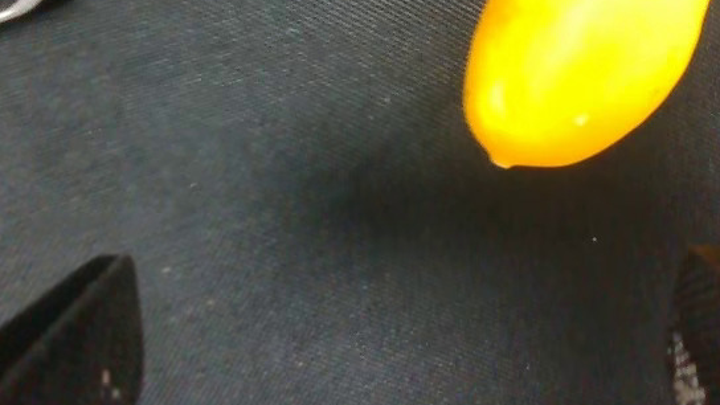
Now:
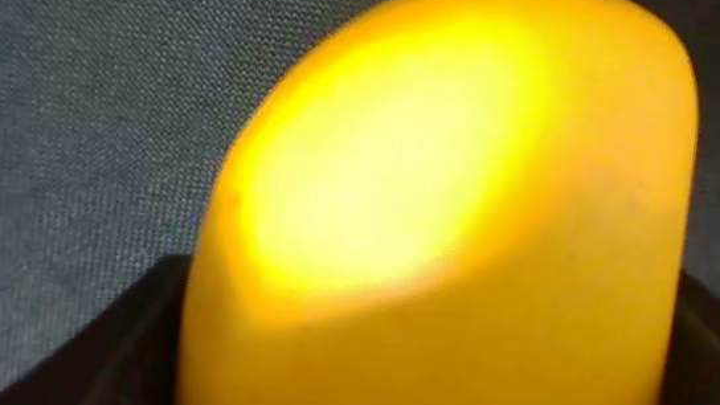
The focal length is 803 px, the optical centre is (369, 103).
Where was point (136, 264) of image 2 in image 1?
out of view
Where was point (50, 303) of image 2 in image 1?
out of view
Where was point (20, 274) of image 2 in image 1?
out of view
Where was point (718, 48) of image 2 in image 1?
out of view
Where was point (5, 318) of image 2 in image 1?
out of view
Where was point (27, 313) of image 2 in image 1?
out of view
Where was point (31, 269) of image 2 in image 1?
out of view
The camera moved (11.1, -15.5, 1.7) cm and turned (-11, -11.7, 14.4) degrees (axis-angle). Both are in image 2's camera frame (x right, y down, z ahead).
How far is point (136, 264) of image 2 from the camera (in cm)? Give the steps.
In image 1: out of view, so can't triangulate
Depth by eye ~ 22.3 cm
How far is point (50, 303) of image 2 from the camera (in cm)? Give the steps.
In image 1: out of view, so can't triangulate
Depth by eye ~ 22.5 cm
